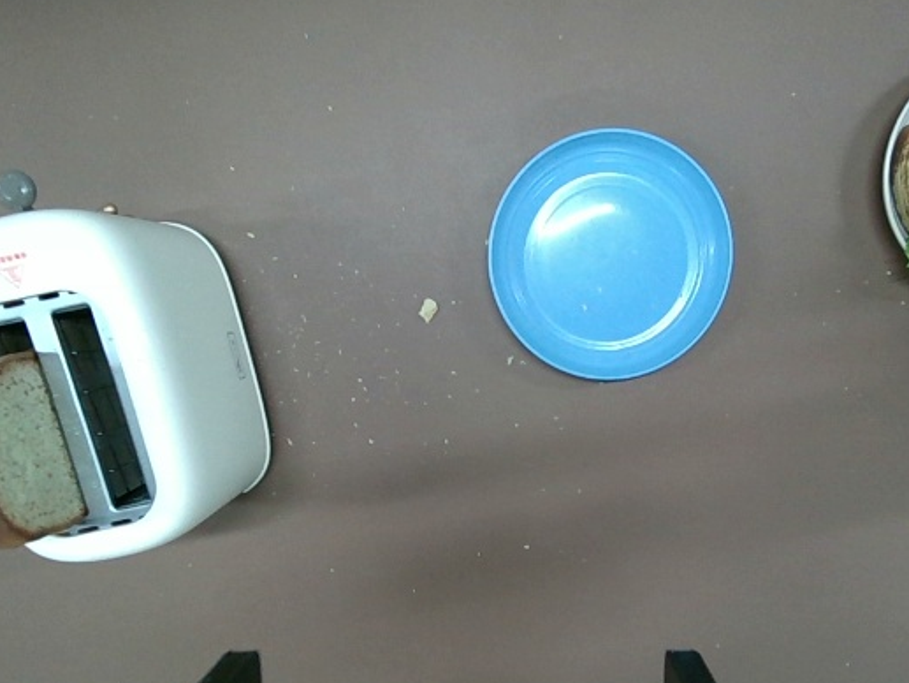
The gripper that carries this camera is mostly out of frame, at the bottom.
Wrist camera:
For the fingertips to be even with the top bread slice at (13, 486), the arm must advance 0.212 meters.
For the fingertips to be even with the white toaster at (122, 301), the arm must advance 0.256 meters.
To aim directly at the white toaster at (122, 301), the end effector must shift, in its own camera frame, up.
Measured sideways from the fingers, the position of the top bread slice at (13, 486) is 0.266 meters to the left.
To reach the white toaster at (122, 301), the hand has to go left.
